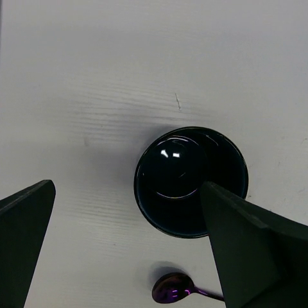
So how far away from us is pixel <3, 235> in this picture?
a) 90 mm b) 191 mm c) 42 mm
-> a) 90 mm
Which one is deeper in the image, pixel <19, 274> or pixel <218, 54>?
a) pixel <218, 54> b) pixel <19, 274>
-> a) pixel <218, 54>
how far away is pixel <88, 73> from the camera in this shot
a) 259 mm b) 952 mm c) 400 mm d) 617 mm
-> a) 259 mm
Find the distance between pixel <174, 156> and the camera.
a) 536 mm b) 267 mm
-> b) 267 mm
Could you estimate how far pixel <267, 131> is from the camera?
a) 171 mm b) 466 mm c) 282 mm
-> c) 282 mm
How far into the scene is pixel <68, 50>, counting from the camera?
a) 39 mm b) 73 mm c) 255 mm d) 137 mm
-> c) 255 mm
